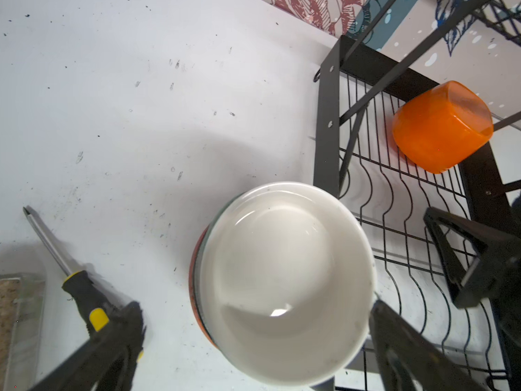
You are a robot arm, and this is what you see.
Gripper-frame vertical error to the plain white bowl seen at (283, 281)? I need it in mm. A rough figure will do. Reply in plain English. Move 48 millimeters down.
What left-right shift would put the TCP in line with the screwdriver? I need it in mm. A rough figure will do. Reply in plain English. From here, 135 millimeters left.
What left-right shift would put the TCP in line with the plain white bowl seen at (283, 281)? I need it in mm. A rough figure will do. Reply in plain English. From here, 22 millimeters right.
